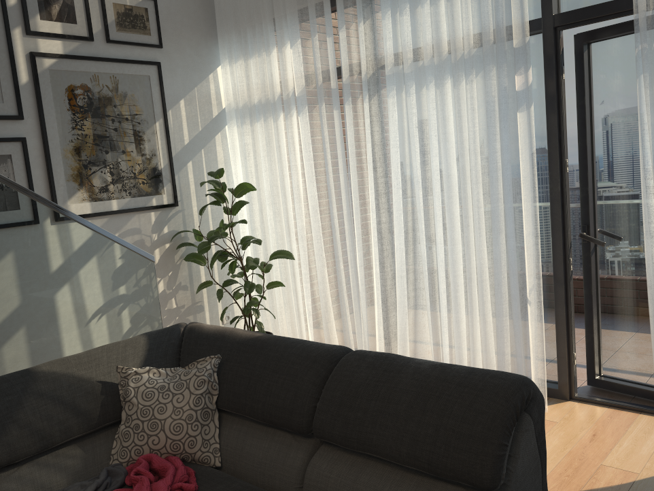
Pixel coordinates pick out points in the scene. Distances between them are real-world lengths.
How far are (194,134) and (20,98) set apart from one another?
47.5 inches

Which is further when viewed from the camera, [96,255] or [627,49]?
[627,49]

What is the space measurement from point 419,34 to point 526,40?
637 mm

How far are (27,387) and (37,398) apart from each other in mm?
54

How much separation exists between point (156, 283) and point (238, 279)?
1.87 m

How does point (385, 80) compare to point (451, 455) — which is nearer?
point (451, 455)

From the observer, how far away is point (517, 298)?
125 inches

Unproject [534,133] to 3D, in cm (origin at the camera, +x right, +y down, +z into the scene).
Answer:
(104, -56, 303)

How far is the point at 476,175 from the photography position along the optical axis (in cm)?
323

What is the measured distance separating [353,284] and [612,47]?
1.98 meters

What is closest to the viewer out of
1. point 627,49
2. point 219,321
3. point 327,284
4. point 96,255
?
point 96,255

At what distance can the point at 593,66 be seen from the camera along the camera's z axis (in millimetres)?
3216

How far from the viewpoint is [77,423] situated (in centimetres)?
213

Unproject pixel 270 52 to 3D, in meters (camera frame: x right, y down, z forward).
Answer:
(-0.38, -1.31, 4.08)

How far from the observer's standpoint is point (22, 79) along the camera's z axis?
11.4 feet

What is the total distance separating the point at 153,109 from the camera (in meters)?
4.10

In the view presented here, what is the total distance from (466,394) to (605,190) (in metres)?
2.06

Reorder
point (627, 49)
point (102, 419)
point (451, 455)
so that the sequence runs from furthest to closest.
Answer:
point (627, 49)
point (102, 419)
point (451, 455)

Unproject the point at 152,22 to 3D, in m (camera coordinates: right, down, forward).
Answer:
(-1.18, -1.50, 4.09)

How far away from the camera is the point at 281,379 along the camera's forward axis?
2.10m

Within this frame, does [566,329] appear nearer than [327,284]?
Yes

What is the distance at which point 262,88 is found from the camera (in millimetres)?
4175

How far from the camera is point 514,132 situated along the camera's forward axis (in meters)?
3.10
